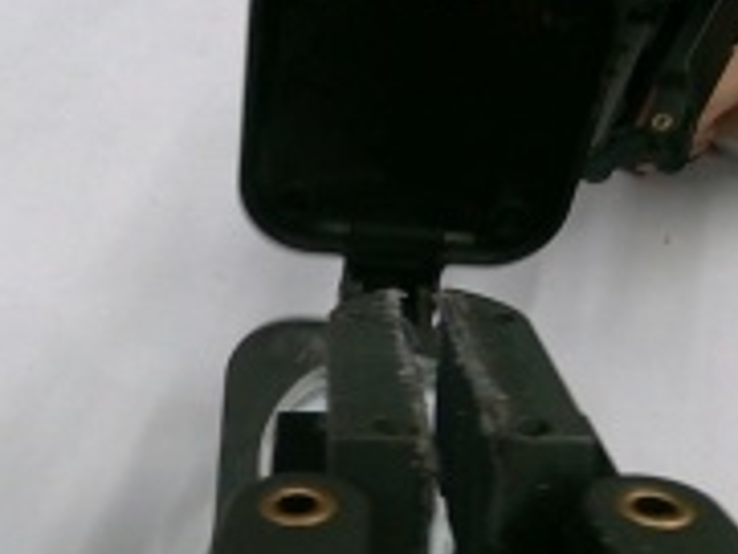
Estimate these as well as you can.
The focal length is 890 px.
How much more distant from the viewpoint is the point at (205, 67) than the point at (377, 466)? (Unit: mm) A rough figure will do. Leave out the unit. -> 303
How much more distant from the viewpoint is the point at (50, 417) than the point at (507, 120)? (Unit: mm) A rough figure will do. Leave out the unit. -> 79
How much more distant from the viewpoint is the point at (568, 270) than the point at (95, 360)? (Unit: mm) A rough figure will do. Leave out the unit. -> 55
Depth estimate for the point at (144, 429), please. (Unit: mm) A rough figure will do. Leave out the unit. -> 267
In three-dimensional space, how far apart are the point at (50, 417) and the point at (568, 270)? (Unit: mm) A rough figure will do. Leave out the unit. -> 191
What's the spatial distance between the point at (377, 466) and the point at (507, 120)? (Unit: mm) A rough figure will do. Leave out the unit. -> 120
